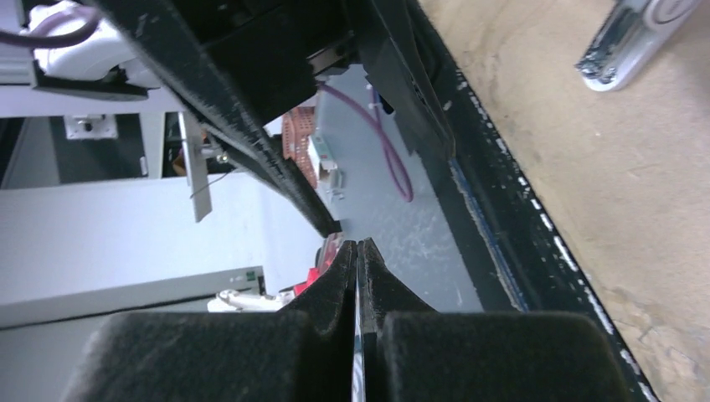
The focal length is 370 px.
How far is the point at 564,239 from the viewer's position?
24.3 cm

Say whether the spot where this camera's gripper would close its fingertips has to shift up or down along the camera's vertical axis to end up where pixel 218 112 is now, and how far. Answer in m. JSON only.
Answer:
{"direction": "up", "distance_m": 0.049}

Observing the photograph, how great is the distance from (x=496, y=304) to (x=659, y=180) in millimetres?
163

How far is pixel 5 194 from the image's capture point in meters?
2.749

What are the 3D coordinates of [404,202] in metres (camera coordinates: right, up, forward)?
(0.056, 0.006, 0.471)

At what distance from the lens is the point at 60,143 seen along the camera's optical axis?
40.02 inches

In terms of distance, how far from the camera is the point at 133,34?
4.58 inches

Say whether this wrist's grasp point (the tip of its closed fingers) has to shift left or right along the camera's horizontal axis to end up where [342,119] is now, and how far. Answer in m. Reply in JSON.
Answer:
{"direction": "left", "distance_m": 0.037}

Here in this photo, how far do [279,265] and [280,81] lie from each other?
279.1 cm

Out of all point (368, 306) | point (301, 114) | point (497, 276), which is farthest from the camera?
point (301, 114)

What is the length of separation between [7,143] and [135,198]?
1.190 m

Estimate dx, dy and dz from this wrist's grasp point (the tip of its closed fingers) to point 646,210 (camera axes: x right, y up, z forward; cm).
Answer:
(15.2, 1.3, 4.0)

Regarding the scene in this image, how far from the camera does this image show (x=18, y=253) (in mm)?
2570

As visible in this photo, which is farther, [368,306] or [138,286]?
[138,286]

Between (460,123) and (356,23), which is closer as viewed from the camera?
(356,23)

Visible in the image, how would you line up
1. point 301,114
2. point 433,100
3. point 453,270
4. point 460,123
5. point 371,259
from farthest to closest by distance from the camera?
point 301,114 > point 453,270 > point 460,123 > point 433,100 > point 371,259

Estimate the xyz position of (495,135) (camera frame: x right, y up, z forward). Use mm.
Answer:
(108, 58, 295)

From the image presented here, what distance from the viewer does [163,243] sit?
279.3 cm

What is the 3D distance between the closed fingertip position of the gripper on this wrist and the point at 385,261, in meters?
0.419

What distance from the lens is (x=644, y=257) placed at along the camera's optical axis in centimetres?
19.4

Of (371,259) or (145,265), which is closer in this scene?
(371,259)

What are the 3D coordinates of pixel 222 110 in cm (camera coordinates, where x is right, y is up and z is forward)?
(-5.1, 3.5, 13.1)

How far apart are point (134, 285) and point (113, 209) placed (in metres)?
0.659

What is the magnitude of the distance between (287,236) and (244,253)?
354 mm

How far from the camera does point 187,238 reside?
2843 mm

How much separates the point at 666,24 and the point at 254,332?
21.7 cm

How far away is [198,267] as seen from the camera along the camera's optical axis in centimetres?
275.1
